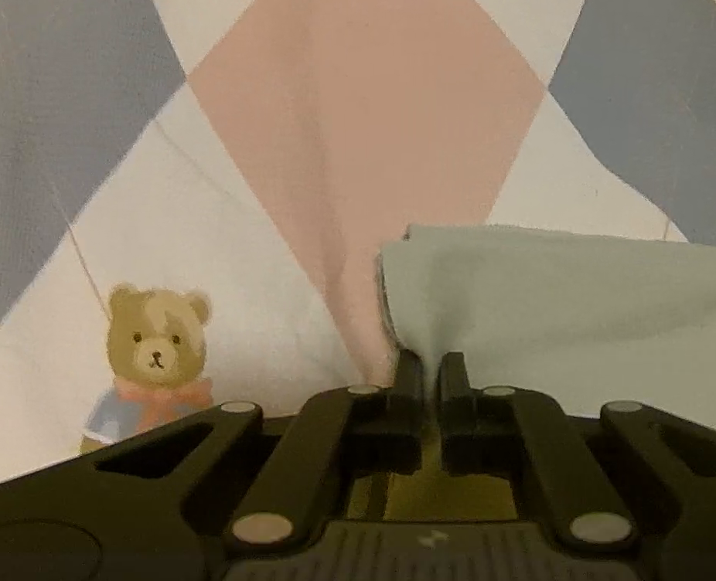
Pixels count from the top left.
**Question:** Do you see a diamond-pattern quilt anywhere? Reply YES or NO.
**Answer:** YES

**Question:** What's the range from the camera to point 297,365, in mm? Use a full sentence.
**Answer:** The distance from the camera to point 297,365 is 166mm.

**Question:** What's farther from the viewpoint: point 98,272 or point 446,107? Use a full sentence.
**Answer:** Of point 98,272 and point 446,107, the one sitting further away is point 446,107.

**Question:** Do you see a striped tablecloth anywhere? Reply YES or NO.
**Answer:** NO

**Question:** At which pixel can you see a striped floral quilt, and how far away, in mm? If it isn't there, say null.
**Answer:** null

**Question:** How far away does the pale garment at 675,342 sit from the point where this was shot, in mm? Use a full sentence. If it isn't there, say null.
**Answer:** The pale garment at 675,342 has a depth from the camera of 159mm.

